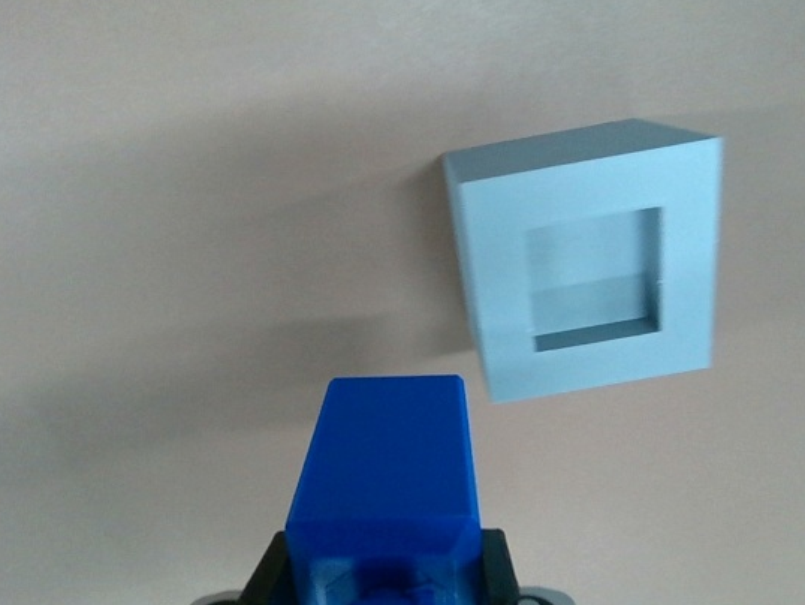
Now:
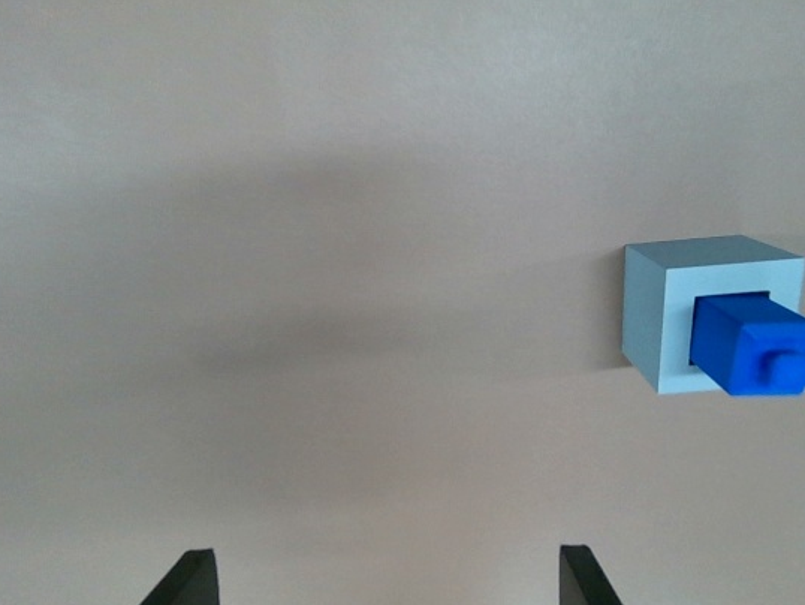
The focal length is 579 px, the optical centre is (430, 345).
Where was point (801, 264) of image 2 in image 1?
[711, 149]
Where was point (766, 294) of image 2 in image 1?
[657, 212]
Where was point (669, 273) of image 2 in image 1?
[467, 190]
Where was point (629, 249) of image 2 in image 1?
[446, 160]
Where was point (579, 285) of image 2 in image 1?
[380, 227]
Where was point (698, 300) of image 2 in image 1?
[532, 234]
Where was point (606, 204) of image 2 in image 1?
[396, 85]
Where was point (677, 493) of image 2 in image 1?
[587, 512]
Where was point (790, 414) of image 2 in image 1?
[740, 390]
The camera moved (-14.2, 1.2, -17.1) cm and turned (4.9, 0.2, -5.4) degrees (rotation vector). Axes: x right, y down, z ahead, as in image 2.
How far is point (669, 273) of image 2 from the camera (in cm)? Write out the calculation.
Match in image 1: (467, 190)
Lens distortion: small
Without the rotation = (467, 190) rotated by (-4.9, -0.2, 5.4) degrees = (476, 246)
Shift in x = 476 - 669 = -193 px
Pixels from centre = 476 - 430 = 46 px
Depth = (focal length * move right - pixels from centre * move ahead) / shift = (579 * (-14.2) - 46 * (-17.1)) / (-193) = (-8221.8 - (-786.6)) / (-193) = -7435.2 / (-193) = 38.5 cm
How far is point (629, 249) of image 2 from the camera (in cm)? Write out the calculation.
Match in image 1: (446, 160)
Lens distortion: small
Without the rotation = (446, 160) rotated by (-4.9, -0.2, 5.4) degrees = (458, 215)
Shift in x = 458 - 629 = -171 px
Pixels from centre = 458 - 430 = 28 px
Depth = (focal length * move right - pixels from centre * move ahead) / shift = (579 * (-14.2) - 28 * (-17.1)) / (-171) = (-8221.8 - (-478.8)) / (-171) = -7743 / (-171) = 45.3 cm
